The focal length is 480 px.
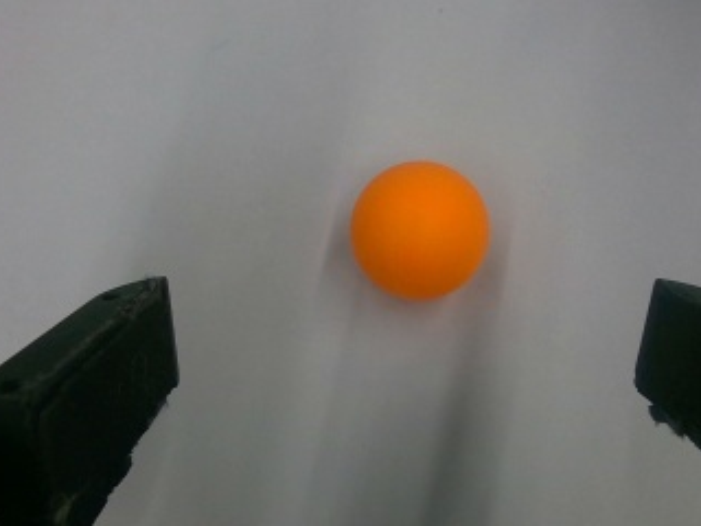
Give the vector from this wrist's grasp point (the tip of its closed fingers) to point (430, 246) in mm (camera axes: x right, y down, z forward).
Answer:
(9, -12, 13)

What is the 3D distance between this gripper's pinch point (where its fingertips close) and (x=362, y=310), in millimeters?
51

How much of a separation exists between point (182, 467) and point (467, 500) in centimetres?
9.4

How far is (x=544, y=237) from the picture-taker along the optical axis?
0.157 metres

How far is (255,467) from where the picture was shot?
15.7 centimetres

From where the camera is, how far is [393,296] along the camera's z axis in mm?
161

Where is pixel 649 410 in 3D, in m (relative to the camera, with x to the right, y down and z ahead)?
(0.090, 0.044, 0.139)

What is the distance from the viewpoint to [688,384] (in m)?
0.076

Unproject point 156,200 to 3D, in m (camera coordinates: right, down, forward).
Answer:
(-0.075, -0.024, 0.185)

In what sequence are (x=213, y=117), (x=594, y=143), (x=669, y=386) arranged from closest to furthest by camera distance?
(x=669, y=386)
(x=594, y=143)
(x=213, y=117)

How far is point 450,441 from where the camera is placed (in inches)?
5.84

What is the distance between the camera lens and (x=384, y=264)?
13.1cm

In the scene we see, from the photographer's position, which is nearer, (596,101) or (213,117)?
(596,101)

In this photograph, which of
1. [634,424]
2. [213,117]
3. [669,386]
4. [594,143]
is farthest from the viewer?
[213,117]

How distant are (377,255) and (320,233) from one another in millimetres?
45

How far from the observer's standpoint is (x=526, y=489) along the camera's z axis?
14.2cm

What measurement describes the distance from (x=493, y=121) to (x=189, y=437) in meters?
0.153

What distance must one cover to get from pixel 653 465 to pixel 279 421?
0.116 m

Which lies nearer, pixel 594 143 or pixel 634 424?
pixel 634 424

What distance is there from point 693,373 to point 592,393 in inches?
2.96

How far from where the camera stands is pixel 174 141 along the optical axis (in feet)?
0.624

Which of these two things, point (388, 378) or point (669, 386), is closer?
point (669, 386)

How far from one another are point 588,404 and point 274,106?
0.152m

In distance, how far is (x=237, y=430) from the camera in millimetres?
161

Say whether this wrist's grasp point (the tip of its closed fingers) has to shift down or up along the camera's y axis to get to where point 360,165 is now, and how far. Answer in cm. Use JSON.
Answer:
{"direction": "up", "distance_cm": 4.3}

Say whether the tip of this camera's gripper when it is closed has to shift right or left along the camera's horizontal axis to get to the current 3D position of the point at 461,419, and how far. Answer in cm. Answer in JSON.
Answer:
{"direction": "right", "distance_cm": 2.2}

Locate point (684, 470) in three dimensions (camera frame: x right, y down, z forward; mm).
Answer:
(98, 61, 135)
